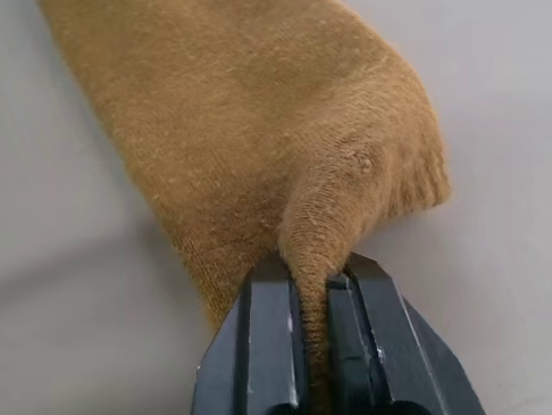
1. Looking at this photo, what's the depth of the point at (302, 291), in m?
0.073 meters
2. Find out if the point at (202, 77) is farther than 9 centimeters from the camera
yes
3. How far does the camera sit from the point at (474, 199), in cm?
11.8 centimeters
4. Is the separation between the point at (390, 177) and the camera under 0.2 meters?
yes
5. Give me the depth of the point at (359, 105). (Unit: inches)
4.0 inches
